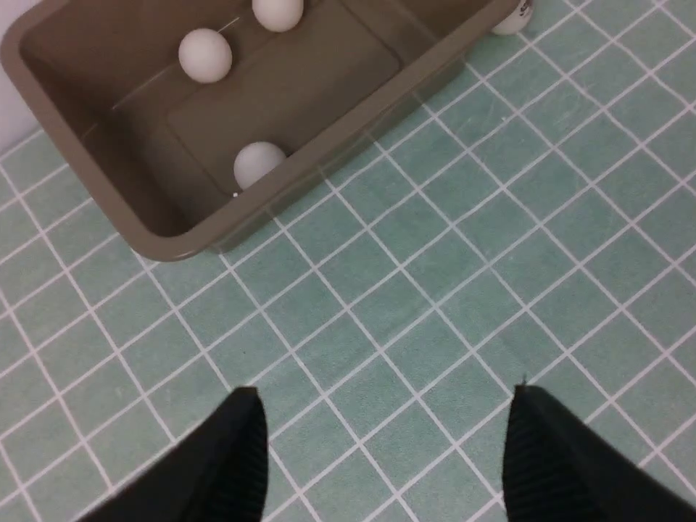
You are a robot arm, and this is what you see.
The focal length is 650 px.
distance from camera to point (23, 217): 50 cm
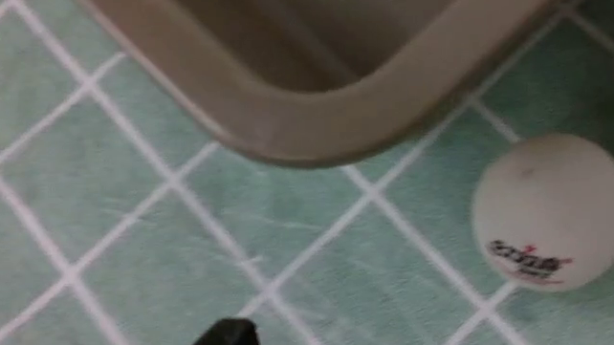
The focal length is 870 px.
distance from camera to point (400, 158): 22 cm
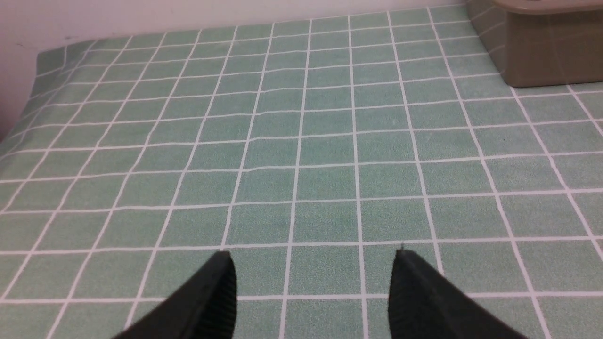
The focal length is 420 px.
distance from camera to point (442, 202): 29 cm
